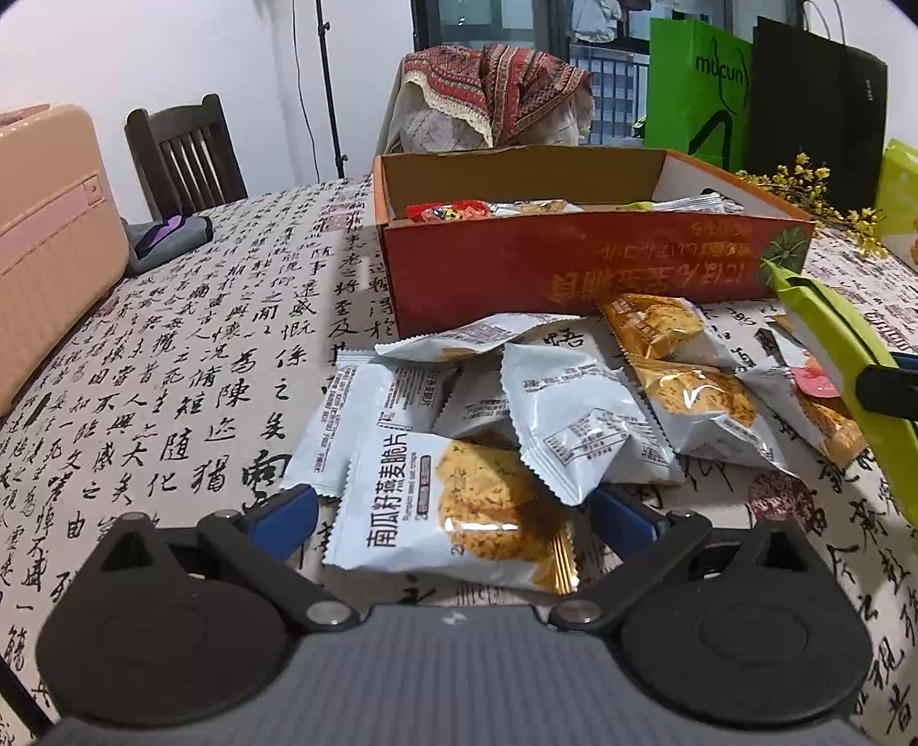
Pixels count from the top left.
If the two objects switched spots, which would shift right in the camera's view, the white crisp packet at (581, 426) or the small white packet at (428, 503)?
=> The small white packet.
To put a marker next to the white crisp packet at (581, 426) on the side farthest from the small white packet at (428, 503), should it go on the right or left of the white crisp packet at (581, 426) in the photo?
=> Right.
